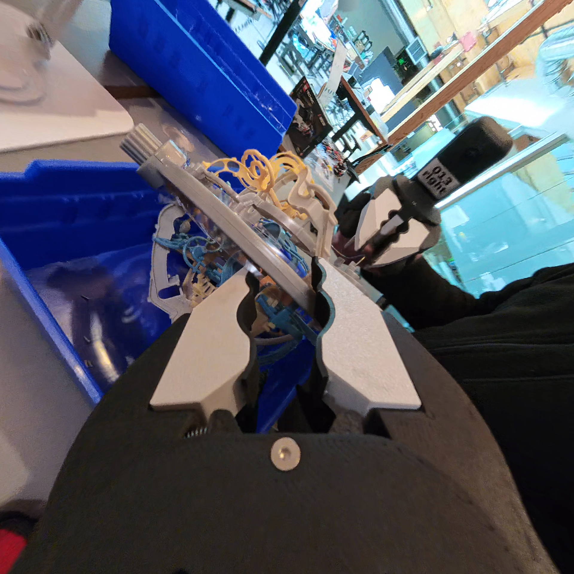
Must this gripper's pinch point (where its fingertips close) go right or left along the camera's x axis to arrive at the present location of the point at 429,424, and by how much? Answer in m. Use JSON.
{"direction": "right", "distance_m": 0.034}

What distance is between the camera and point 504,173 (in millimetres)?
3223

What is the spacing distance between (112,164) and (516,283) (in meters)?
0.519

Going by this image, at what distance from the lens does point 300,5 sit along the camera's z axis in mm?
1014

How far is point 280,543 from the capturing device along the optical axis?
3.9cm

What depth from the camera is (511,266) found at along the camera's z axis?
2.230 metres

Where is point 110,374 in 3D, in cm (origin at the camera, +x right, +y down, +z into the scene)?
(-14.6, 7.2, 19.9)

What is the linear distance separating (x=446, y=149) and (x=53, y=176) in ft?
1.076

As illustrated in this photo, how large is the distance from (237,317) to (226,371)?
24 millimetres

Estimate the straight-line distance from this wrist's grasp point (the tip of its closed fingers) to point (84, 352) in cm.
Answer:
18.2

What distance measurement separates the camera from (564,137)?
2887 mm

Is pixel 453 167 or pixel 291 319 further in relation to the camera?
pixel 453 167

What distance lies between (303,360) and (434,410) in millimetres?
184

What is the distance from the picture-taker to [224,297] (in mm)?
101

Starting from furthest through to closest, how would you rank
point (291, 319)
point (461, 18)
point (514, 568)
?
point (461, 18)
point (291, 319)
point (514, 568)

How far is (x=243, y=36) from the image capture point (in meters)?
3.175

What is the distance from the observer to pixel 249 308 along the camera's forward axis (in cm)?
10.3

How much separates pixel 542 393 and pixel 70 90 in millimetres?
560

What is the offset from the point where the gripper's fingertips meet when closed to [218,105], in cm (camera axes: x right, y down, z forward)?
(-11.0, -27.8, 23.7)

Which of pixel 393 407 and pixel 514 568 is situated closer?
pixel 514 568

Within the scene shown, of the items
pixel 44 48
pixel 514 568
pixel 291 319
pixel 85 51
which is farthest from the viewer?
pixel 85 51

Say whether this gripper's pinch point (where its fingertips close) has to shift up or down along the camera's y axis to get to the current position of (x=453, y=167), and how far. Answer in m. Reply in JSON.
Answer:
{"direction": "up", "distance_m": 0.110}

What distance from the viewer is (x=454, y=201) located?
359.0cm

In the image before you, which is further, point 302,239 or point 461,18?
point 461,18

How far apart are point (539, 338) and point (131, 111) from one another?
55.7cm

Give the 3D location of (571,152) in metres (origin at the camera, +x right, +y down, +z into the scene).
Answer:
(3.393, -1.598, 2.869)

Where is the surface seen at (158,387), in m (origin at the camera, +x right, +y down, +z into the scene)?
(-0.035, 0.028, 0.066)
